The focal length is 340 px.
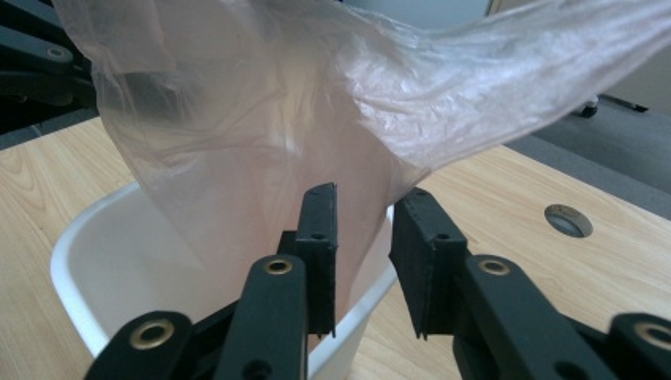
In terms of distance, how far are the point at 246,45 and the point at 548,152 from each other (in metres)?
1.725

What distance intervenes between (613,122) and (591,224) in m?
1.796

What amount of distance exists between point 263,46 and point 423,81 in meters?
0.055

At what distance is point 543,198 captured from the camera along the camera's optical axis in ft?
1.344

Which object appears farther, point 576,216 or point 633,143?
point 633,143

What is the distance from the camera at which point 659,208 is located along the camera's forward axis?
130.5cm

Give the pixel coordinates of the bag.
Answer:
(260, 119)

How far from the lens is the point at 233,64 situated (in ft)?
0.392

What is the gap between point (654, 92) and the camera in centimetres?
116.8

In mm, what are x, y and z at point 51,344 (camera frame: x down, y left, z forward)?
(118, 216, 261)

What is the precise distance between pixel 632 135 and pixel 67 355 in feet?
7.223

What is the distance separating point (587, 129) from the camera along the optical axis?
1.678 meters

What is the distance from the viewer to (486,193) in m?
0.410

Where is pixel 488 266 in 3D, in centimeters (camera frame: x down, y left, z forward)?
(1.5, -3.0, 6.7)

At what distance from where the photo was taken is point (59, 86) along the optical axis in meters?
0.124

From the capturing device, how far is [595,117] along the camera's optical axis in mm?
1753

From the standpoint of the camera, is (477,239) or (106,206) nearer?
(106,206)

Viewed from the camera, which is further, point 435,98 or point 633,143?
point 633,143
